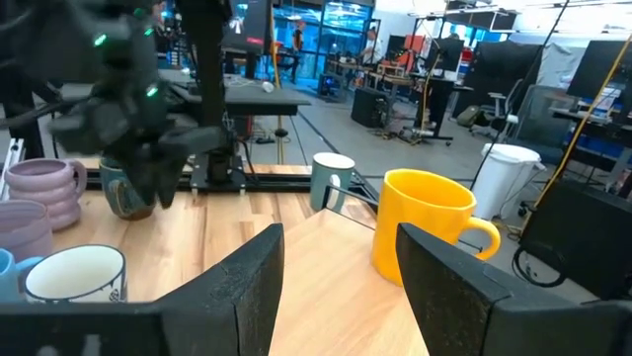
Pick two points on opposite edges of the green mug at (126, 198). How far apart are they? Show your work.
Physical span ≈ 11.2 cm
Opposite edges: (100, 171), (143, 217)
Span in pixels = √((143 - 100)² + (217 - 171)²) = 63 px
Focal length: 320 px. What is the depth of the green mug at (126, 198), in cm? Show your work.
Distance from the camera = focal length · physical span / span in pixels = 320 · 11.2 / 63 = 56.9 cm
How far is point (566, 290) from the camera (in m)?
2.013
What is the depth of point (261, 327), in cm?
7.4
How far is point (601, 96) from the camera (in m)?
2.278
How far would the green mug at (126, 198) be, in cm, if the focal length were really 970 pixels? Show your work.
Distance from the camera = focal length · physical span / span in pixels = 970 · 11.2 / 63 = 172.4 cm
